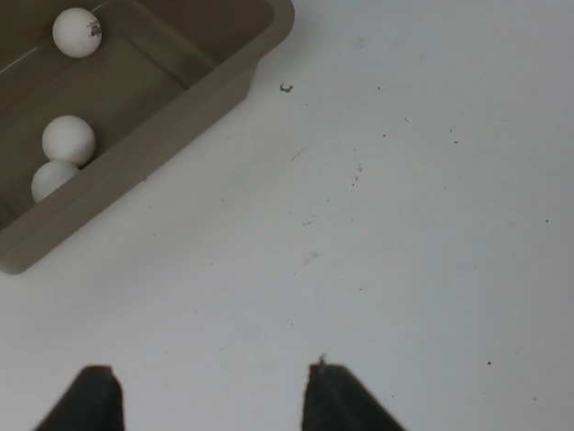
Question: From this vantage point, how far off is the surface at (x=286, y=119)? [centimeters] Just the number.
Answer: 65.6

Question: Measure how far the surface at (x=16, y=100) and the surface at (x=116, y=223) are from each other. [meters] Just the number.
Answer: 0.148

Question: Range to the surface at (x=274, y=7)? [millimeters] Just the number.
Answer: 590

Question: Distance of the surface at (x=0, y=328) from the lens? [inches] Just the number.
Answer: 21.9

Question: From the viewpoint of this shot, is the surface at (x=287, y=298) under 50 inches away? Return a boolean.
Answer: True

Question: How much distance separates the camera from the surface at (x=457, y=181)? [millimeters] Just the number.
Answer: 631

